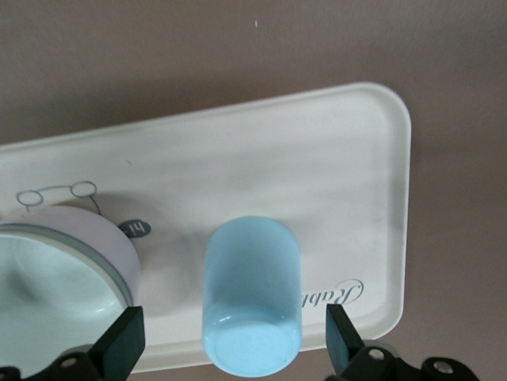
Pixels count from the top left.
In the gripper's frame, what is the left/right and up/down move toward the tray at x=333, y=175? Move 2.5 in right and 2.8 in up.
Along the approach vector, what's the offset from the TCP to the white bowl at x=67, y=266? Roughly 2.4 in ahead of the tips.
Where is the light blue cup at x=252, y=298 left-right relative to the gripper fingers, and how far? Estimate: 0.3 in right.
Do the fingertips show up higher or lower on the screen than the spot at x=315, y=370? In the camera image, the fingertips appear higher than the spot at x=315, y=370.
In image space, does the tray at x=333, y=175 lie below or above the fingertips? The tray at x=333, y=175 appears above the fingertips in the shot.
